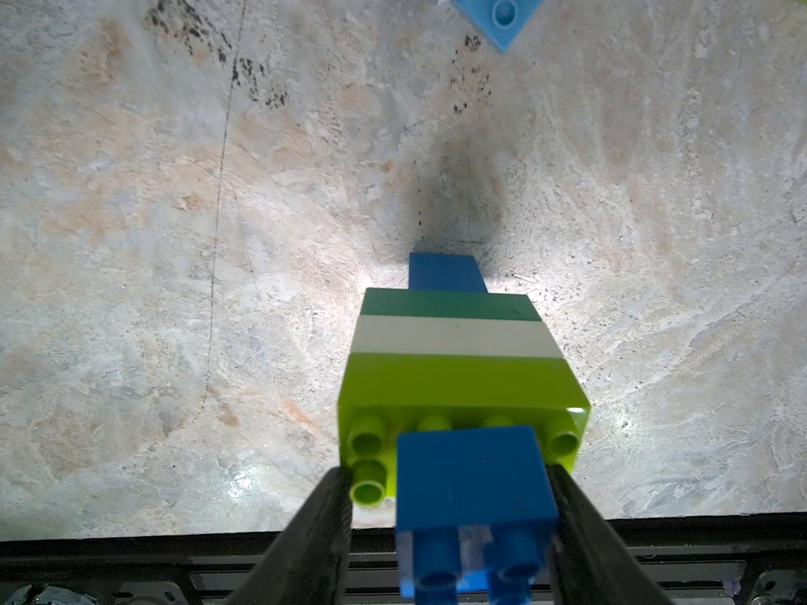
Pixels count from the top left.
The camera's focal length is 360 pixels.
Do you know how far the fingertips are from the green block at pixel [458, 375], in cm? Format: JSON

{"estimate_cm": 2.7}

